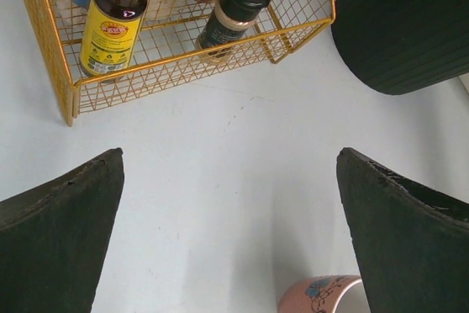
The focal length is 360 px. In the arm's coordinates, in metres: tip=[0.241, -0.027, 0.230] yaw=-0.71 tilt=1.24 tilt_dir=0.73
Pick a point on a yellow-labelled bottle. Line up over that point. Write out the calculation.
Yellow-labelled bottle: at (118, 3)
Where the gripper would land: (143, 206)
Offset right in the picture ~ -0.049 m
Offset up in the picture ~ 0.117 m
Picture right, in the arm's axes = (cos(yaw), sin(yaw)) = (cos(-0.71), sin(-0.71)) = (0.758, -0.652)
Picture up, in the arm's axes = (-sin(yaw), cos(yaw)) = (0.652, 0.758)
Move = offset right * picture right + offset up * picture up = -0.049 * (0.758, -0.652) + 0.117 * (0.652, 0.758) = (0.039, 0.121) m
Target = tip + move = (0.241, -0.027) + (0.039, 0.121) = (0.280, 0.094) m
Distance to move = sqrt(0.039**2 + 0.121**2) = 0.127 m
Lined up already (within 0.02 m)? 0.127 >= 0.02, so no
